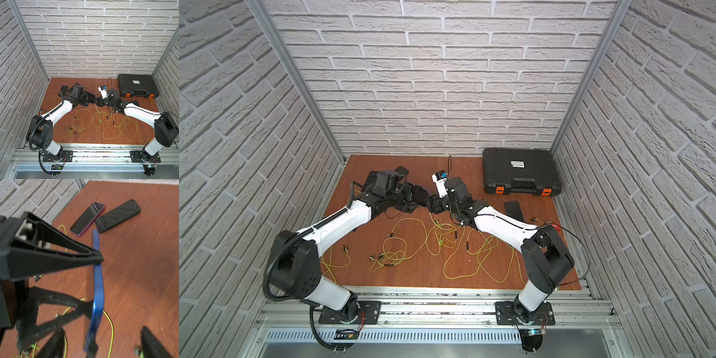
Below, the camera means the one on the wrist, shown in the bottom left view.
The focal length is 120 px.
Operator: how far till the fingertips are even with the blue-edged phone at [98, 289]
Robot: The gripper's remaining advance to be level with the blue-edged phone at [98, 289] is 2.0 centimeters.
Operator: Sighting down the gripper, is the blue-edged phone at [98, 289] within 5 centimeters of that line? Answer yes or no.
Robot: yes
